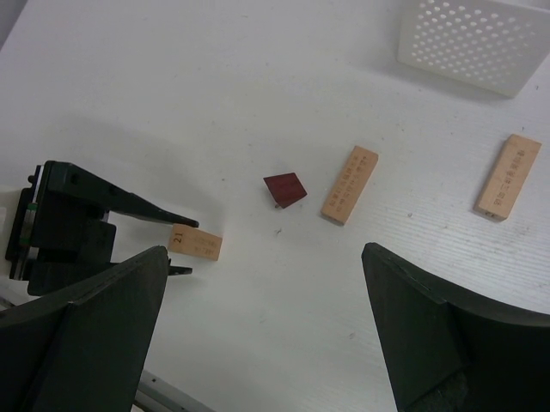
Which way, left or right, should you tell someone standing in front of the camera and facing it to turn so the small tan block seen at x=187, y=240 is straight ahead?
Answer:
right
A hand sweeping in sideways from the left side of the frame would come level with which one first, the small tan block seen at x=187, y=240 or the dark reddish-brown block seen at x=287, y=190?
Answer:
the small tan block
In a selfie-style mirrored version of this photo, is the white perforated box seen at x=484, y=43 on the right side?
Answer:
no
